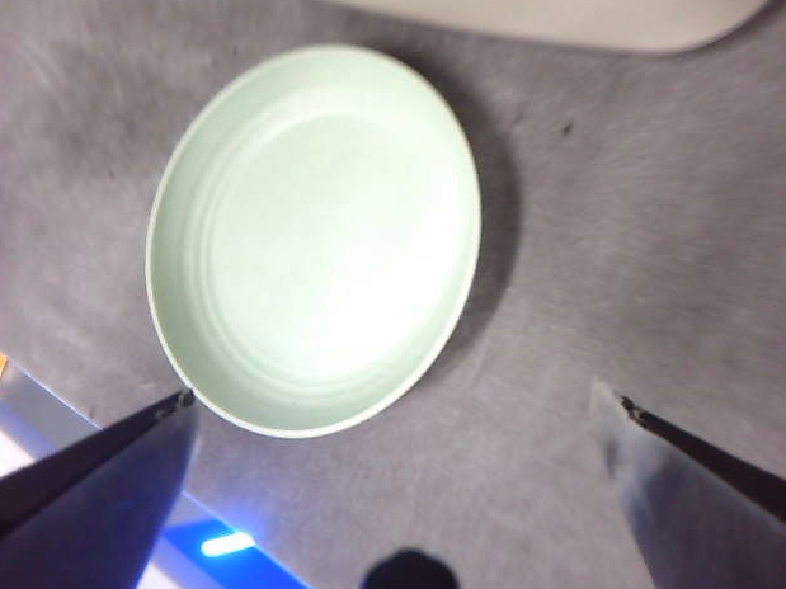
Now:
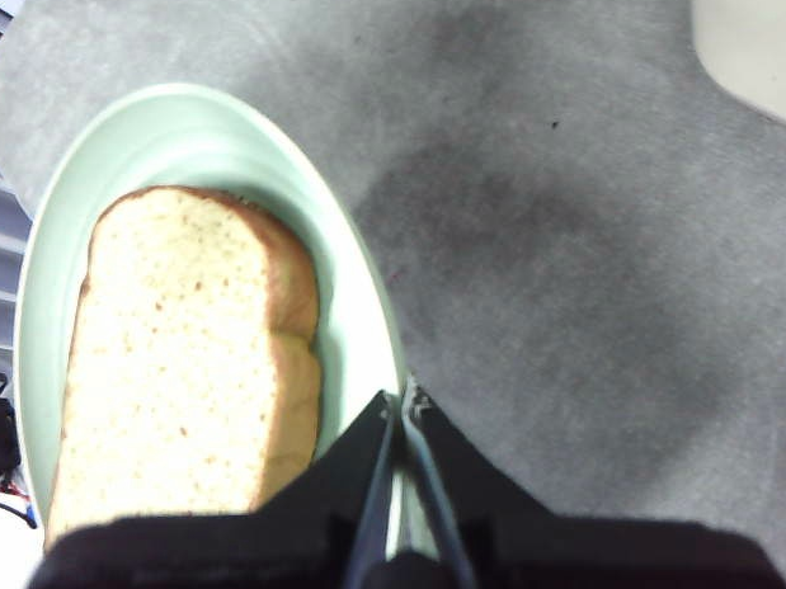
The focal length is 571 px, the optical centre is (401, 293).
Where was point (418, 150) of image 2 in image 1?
[147, 97]
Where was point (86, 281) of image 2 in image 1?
out of view
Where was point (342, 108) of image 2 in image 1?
[88, 81]
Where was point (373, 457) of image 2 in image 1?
on the gripper
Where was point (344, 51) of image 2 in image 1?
[83, 34]
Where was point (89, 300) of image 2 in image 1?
out of view
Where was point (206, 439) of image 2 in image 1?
out of view
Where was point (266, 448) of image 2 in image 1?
out of view
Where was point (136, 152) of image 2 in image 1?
out of view
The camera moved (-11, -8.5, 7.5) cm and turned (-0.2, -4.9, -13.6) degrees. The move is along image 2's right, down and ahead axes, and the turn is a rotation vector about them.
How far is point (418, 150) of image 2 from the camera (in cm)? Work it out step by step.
Same point in image 1: (147, 97)
Lens distortion: small
With the camera's turn undone = (147, 97) rotated by (0.2, 4.9, 13.6) degrees = (254, 54)
Parallax in x = 254 − 418 = -164 px
Pixels from centre = 254 − 401 = -147 px
Depth = (focal length × move right − pixels from centre × move ahead) ÷ parallax = (571 × (-11) − (-147) × 7.5) ÷ (-164) = (-6281 − (-1102.5)) ÷ (-164) = -5178.5 ÷ (-164) = 31.6 cm
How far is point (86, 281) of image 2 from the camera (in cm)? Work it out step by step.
Same point in image 1: out of view, so can't triangulate
Depth by eye ≈ 20.1 cm
